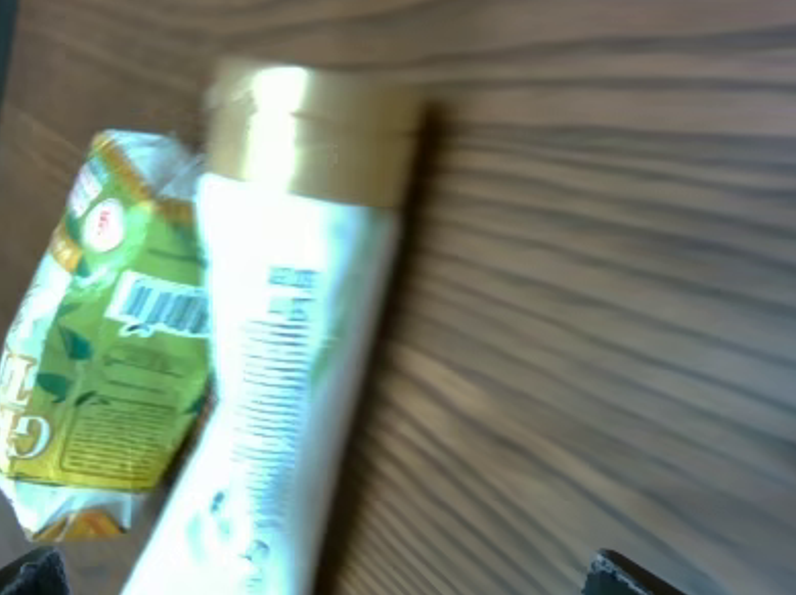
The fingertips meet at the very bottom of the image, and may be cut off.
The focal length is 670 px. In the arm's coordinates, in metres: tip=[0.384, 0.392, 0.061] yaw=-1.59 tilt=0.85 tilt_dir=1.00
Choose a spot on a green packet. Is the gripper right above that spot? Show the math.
Green packet: at (103, 377)
Spot straight below the gripper: (539, 500)
Offset right in the image ≈ -0.131 m
Offset up in the image ≈ 0.021 m
Image right, in the arm's axes = (cos(yaw), sin(yaw)) = (cos(-1.59), sin(-1.59)) = (-0.019, -1.000)
Image up, in the arm's axes = (-sin(yaw), cos(yaw)) = (1.000, -0.019)
Move = offset right × image right + offset up × image up = -0.131 × (-0.019, -1.000) + 0.021 × (1.000, -0.019) = (0.023, 0.131) m
New position = tip + move = (0.384, 0.392) + (0.023, 0.131) = (0.407, 0.523) m
Distance to move = √(0.023² + 0.131²) = 0.133 m
Lined up (within 0.02 m)? 0.133 ≥ 0.02, so no
